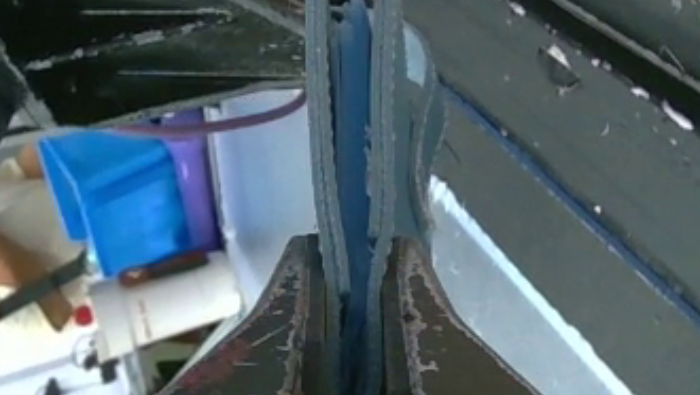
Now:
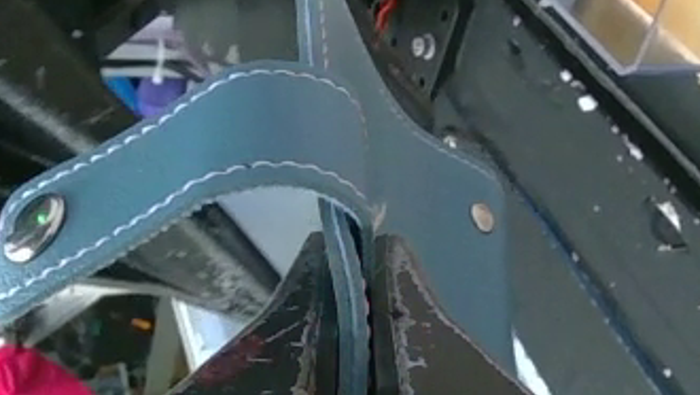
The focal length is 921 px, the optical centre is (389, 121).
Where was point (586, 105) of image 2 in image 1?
out of view
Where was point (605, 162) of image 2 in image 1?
[500, 30]
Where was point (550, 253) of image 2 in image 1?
[484, 137]
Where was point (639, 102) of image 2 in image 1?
out of view
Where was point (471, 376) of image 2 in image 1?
on the gripper
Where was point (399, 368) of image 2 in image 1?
on the gripper
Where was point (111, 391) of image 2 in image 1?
out of view
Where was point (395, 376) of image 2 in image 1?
on the gripper
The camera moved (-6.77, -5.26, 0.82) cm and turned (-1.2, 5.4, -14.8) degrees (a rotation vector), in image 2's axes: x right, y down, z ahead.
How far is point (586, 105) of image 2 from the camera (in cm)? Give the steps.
Same point in image 1: out of view, so can't triangulate
Estimated depth ≈ 38.1 cm
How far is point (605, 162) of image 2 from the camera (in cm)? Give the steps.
Same point in image 1: (500, 30)
Lens distortion: small
With the camera's turn undone = (500, 30) rotated by (1.2, -5.4, 14.8) degrees = (436, 32)
Disparity in x = 436 - 605 = -169 px
Pixels from centre = 436 - 389 = 47 px
Depth = (focal length * move right - pixels from centre * move ahead) / disparity = (921 * (-6.77) - 47 * 0.82) / (-169) = (-6235.17 - 38.54) / (-169) = -6273.71 / (-169) = 37.1 cm
